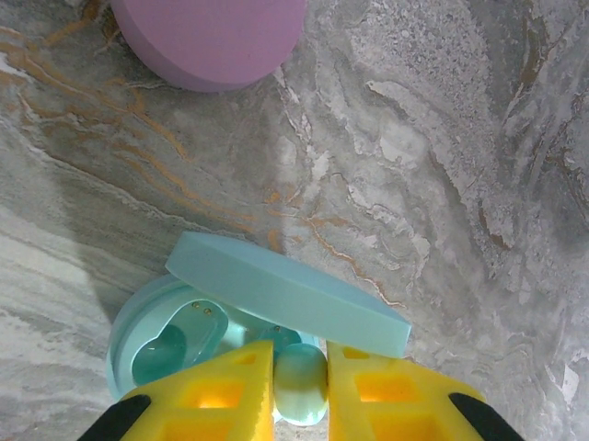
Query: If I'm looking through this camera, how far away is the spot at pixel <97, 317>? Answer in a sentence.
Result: From the viewpoint of this photo, the spot at pixel <97, 317> is 9.3 centimetres away.
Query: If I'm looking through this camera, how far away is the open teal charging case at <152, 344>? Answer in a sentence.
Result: From the viewpoint of this photo, the open teal charging case at <152, 344> is 8.9 centimetres away.
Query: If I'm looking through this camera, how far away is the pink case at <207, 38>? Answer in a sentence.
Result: From the viewpoint of this photo, the pink case at <207, 38> is 7.1 centimetres away.
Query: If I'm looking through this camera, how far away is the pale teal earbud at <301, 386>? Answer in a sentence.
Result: From the viewpoint of this photo, the pale teal earbud at <301, 386> is 8.2 centimetres away.
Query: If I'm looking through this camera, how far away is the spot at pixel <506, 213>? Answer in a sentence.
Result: From the viewpoint of this photo, the spot at pixel <506, 213> is 17.5 centimetres away.
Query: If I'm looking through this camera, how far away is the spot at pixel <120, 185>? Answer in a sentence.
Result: From the viewpoint of this photo, the spot at pixel <120, 185> is 9.1 centimetres away.
